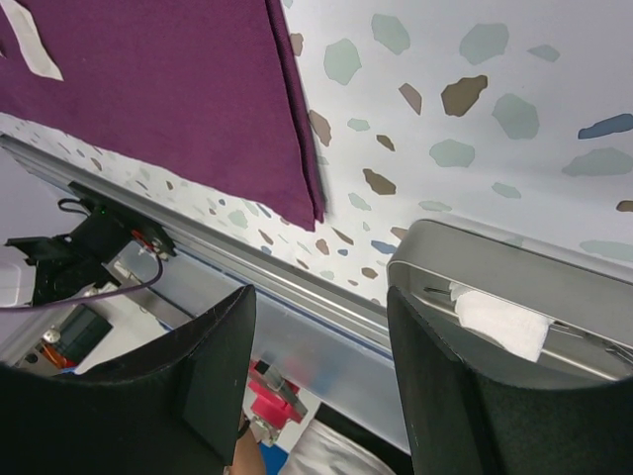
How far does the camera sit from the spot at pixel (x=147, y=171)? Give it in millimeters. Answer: Approx. 373 mm
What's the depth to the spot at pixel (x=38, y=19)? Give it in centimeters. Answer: Approx. 25.2 cm
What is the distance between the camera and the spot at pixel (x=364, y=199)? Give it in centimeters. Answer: Approx. 21.8 cm
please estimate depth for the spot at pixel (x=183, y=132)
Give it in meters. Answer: Approx. 0.263 m
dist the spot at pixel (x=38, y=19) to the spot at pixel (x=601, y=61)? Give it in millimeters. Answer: Approx. 317 mm
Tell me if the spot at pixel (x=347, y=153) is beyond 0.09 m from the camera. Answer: Yes
